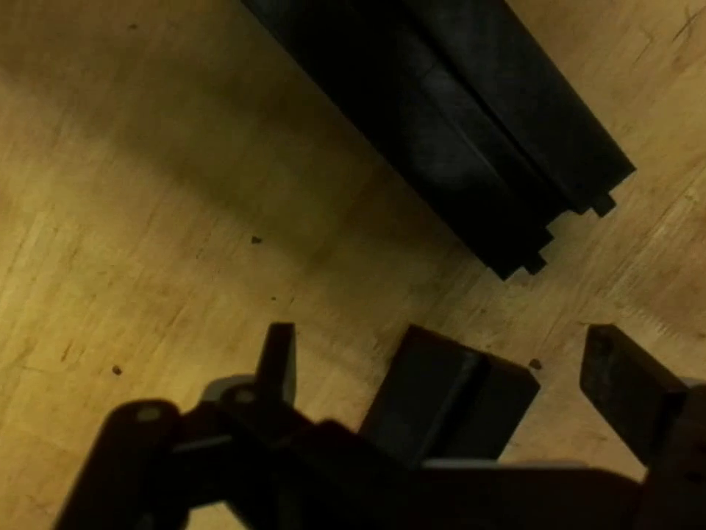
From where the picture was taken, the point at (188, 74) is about 21.2 centimeters away.
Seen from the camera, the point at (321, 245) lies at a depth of 23.6 centimeters.
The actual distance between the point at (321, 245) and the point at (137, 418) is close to 14.2 centimeters.
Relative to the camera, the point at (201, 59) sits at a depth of 21.1 centimeters.
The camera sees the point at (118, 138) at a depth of 21.8 centimeters.
